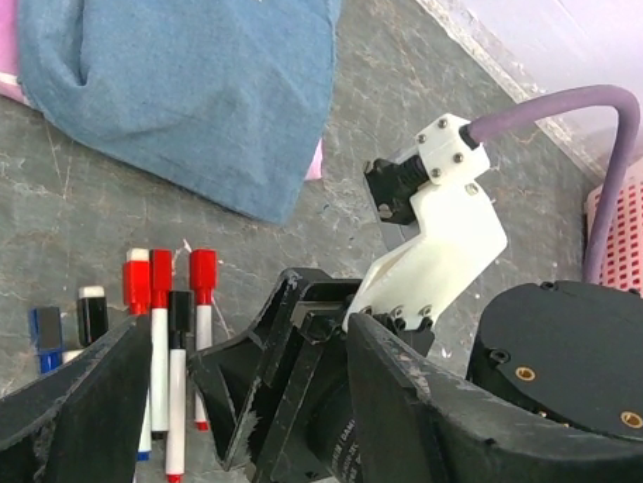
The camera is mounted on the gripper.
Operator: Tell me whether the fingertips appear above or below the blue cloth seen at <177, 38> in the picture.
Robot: The fingertips appear below the blue cloth seen at <177, 38> in the picture.
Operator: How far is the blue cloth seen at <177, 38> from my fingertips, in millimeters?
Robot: I estimate 214 mm.
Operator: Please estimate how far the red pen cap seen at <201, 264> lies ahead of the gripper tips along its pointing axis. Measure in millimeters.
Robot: Something like 126 mm.
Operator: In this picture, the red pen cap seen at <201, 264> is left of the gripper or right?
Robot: I'm going with left.
